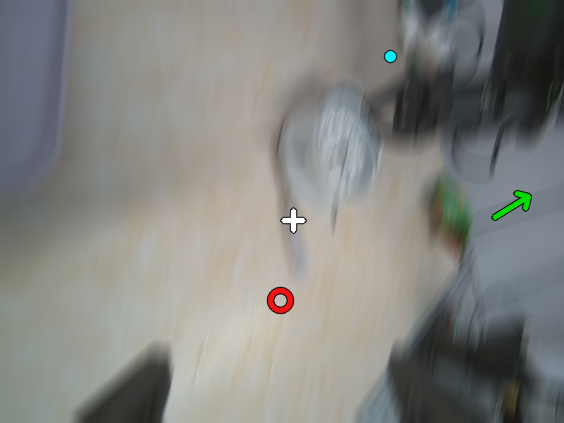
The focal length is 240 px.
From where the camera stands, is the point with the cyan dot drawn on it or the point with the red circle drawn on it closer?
the point with the red circle drawn on it
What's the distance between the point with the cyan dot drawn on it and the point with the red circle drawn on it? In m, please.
0.438m
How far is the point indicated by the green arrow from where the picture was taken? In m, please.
0.561m
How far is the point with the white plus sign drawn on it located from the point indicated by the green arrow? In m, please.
0.619m
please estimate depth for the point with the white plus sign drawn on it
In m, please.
0.266m
